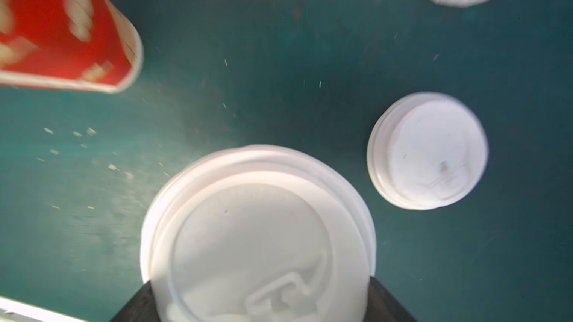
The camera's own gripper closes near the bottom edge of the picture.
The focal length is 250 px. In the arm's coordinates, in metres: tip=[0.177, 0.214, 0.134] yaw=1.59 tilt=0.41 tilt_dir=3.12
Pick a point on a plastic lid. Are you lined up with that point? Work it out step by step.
Plastic lid: pixel (246, 230)
Where the gripper would land: (255, 301)
Gap right in the image ~ -0.003 m
Gap up in the image ~ 0.027 m
Image right, in the arm's axes = (cos(yaw), sin(yaw)) = (cos(1.59), sin(1.59)) = (-0.019, 1.000)
Image up, in the arm's axes = (-sin(yaw), cos(yaw)) = (-1.000, -0.019)
Move = gap right * image right + gap up * image up = -0.003 * (-0.019, 1.000) + 0.027 * (-1.000, -0.019) = (-0.027, -0.004) m
New position = tip + move = (0.177, 0.214) + (-0.027, -0.004) = (0.150, 0.210) m
Distance to move = sqrt((-0.027)**2 + (-0.004)**2) = 0.027 m
Lined up (within 0.02 m)? 0.027 >= 0.02, so no
